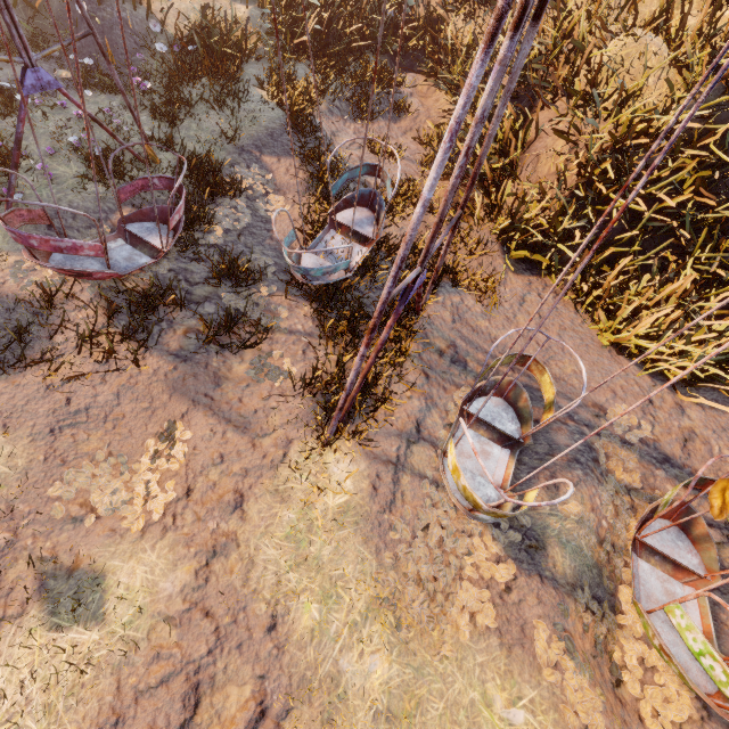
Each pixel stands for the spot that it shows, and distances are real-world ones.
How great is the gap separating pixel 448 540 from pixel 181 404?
3.75 meters

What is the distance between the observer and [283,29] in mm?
10906

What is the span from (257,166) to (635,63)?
819cm

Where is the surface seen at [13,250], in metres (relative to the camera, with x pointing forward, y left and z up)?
(5.38, 5.19, 1.69)

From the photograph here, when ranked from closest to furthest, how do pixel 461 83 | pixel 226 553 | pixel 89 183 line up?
pixel 226 553
pixel 89 183
pixel 461 83

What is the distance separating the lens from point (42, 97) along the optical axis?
768 centimetres

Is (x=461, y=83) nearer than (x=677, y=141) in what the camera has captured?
No

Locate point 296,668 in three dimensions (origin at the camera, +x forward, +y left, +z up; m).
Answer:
(3.29, 0.61, -2.74)

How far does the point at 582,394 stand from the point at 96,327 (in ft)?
20.9

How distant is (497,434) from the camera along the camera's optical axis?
17.0ft

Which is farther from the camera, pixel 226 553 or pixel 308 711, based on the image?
pixel 226 553

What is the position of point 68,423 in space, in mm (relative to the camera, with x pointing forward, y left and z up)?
(4348, 3526, -700)

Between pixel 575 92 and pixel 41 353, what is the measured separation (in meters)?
10.5

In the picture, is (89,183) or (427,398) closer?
(427,398)

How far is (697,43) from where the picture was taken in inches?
287

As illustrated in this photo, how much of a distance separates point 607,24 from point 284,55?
838 cm

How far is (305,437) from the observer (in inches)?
174

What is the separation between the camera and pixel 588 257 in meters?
2.60

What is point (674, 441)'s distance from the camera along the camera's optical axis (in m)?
5.83

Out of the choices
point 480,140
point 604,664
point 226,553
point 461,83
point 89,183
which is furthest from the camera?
point 461,83

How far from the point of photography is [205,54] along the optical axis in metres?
9.22

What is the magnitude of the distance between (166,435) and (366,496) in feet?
8.49

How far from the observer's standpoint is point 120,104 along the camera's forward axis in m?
8.04
